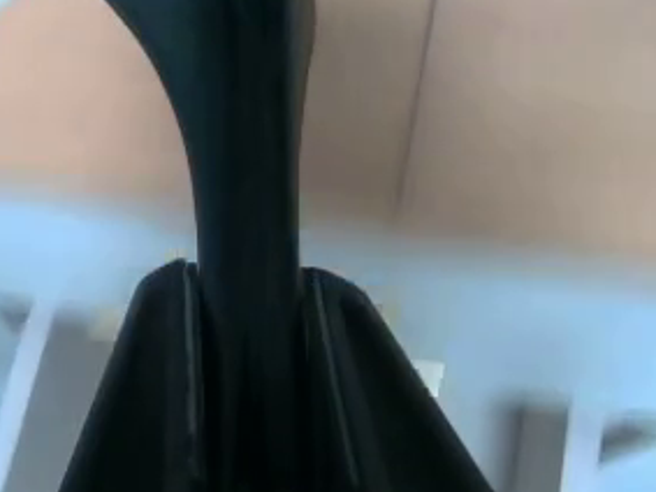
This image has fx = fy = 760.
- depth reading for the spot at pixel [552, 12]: 25.3 centimeters
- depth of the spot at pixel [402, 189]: 23.5 centimeters
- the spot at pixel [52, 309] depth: 44.8 centimeters
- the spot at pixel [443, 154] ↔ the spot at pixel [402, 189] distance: 1.5 centimeters
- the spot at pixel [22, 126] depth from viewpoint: 23.5 centimeters
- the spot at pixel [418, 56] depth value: 24.8 centimeters
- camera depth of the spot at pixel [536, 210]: 23.0 centimeters
